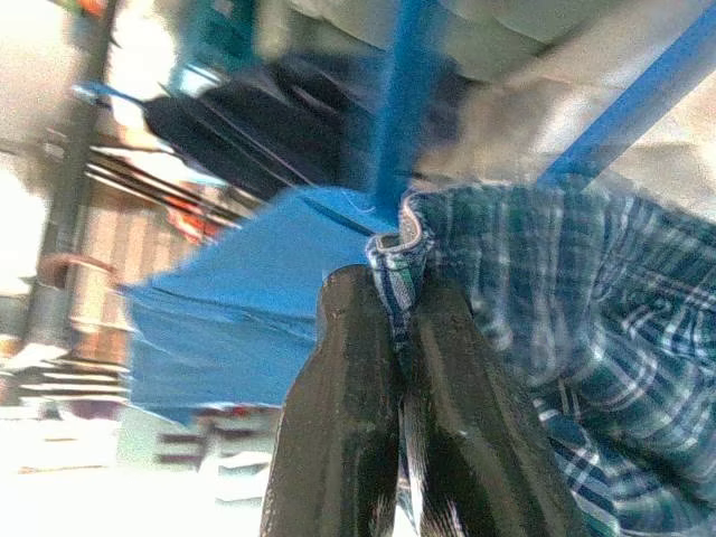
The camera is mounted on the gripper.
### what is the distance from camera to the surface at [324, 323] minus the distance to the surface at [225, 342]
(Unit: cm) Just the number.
-49.6

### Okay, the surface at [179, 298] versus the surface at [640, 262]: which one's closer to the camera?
surface at [640, 262]

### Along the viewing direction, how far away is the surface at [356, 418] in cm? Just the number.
5.8

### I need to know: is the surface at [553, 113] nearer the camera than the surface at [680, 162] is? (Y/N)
N

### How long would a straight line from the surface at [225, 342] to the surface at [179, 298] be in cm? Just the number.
9.0

